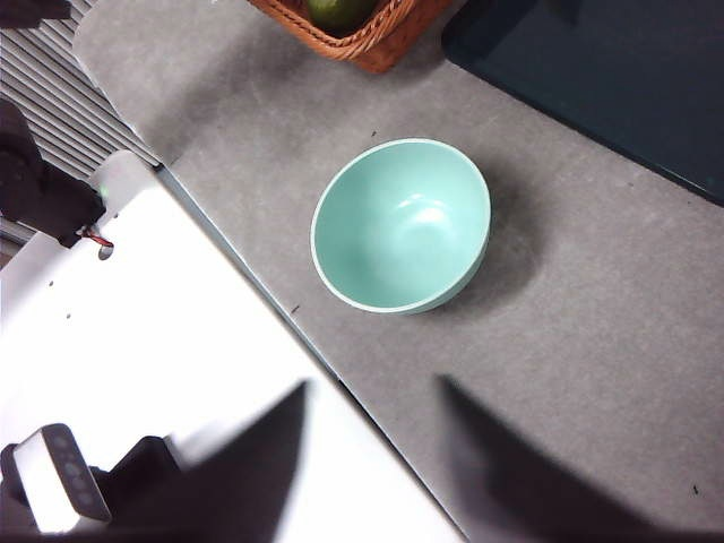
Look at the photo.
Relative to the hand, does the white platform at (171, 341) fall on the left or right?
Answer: left
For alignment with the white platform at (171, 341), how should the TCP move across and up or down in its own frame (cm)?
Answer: left by 16.7; down by 13.8
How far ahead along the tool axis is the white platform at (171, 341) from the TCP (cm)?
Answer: 27.3
